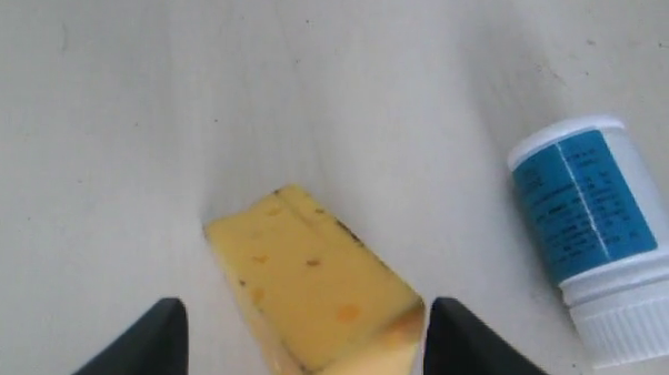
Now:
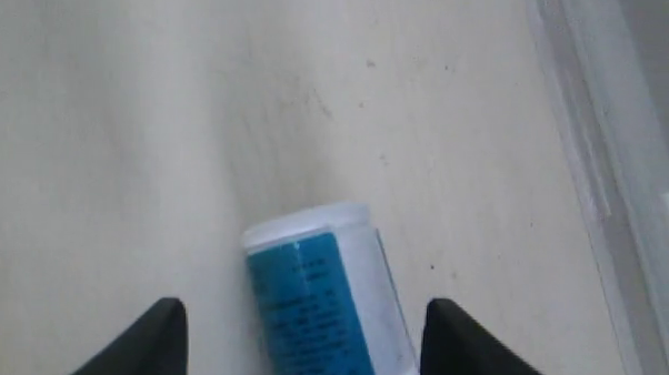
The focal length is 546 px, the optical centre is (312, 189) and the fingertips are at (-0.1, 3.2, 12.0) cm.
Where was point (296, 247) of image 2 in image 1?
[565, 144]
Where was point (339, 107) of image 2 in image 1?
[568, 74]
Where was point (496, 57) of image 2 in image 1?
out of view
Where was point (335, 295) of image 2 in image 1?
[608, 176]
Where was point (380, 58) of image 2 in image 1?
[599, 38]
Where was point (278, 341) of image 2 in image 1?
[556, 222]
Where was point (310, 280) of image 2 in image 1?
[583, 165]
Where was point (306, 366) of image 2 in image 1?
[587, 234]
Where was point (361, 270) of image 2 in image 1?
[627, 160]
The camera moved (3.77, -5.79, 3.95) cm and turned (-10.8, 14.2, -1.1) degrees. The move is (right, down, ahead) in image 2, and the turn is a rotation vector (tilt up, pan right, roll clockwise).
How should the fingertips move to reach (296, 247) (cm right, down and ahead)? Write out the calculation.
In image 1: (565, 144)
Lens distortion: small
Without the rotation = (565, 144) rotated by (10.8, -14.2, 1.1) degrees = (421, 48)
Shift in y = 48 - 247 = -199 px
Pixels from centre = 48 - 189 = -141 px
Depth = (focal length × move down - pixels from centre × move ahead) / shift = (546 × (-5.79) - (-141) × 3.95) / (-199) = (-3161.34 - (-556.95)) / (-199) = -2604.39 / (-199) = 13.1 cm
Right of the camera = (x - centre x) × depth / focal length = (296 - 312) × 13.1 / 546 = -0.4 cm
Down from the camera = (y - centre y) × depth / focal length = (247 - 189) × 13.1 / 546 = 1.4 cm
Offset = (right, down, depth) - fingertips = (-0.4, 1.4, 13.1) - (-0.1, 3.2, 12.0) = (-0.3, -1.8, 1.1) cm
Between the fingers? no
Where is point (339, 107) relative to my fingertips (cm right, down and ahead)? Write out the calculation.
In image 1: (568, 74)
Lens distortion: small
Without the rotation = (568, 74) rotated by (10.8, -14.2, 1.1) degrees = (429, -22)
Shift in y = -22 - 107 = -129 px
Pixels from centre = -22 - 189 = -211 px
Depth = (focal length × move down - pixels from centre × move ahead) / shift = (546 × (-5.79) - (-211) × 3.95) / (-129) = (-3161.34 - (-833.45)) / (-129) = -2327.89 / (-129) = 18.0 cm
Right of the camera = (x - centre x) × depth / focal length = (339 - 312) × 18.0 / 546 = 0.9 cm
Down from the camera = (y - centre y) × depth / focal length = (107 - 189) × 18.0 / 546 = -2.7 cm
Offset = (right, down, depth) - fingertips = (0.9, -2.7, 18.0) - (-0.1, 3.2, 12.0) = (1.0, -5.9, 6.0) cm
Between the fingers? no
